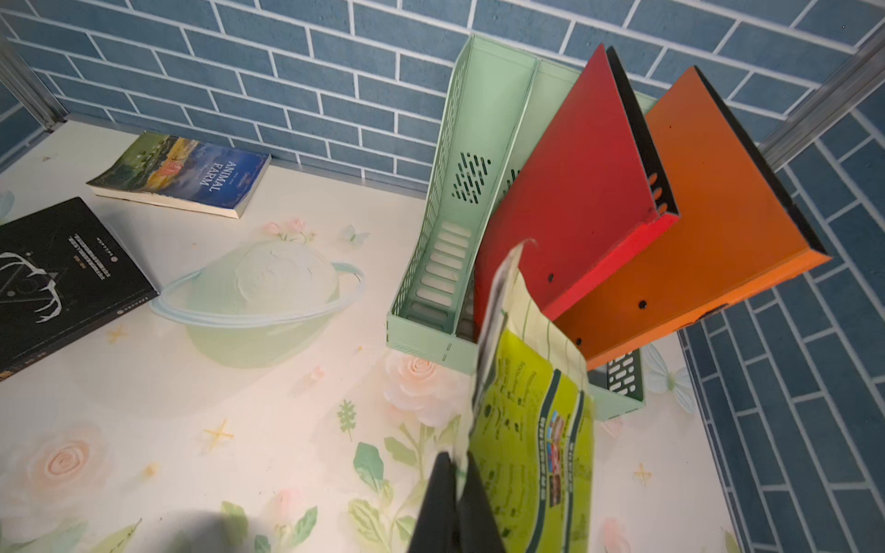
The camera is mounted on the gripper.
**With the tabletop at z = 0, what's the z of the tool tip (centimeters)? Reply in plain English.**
I'd estimate 33.1 cm.

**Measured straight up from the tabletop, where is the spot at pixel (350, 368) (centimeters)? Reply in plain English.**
It's 0.0 cm up.

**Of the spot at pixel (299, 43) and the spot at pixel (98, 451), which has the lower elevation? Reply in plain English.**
The spot at pixel (98, 451) is lower.

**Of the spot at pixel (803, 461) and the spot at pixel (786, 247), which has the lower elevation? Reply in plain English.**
It's the spot at pixel (803, 461).

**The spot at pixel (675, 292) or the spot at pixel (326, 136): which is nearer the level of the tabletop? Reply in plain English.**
It's the spot at pixel (326, 136).

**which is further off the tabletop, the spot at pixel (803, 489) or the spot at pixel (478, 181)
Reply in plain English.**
The spot at pixel (478, 181) is higher.

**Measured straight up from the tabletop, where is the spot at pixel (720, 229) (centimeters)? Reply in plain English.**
It's 30.0 cm up.

